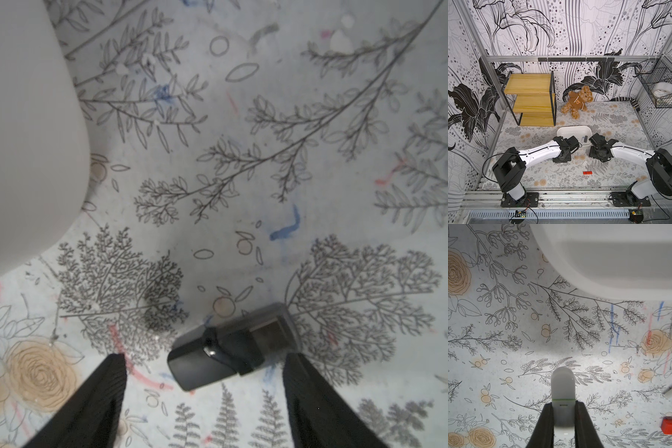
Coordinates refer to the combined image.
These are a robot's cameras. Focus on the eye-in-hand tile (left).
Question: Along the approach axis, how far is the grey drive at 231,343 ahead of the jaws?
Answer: Roughly 0.006 m.

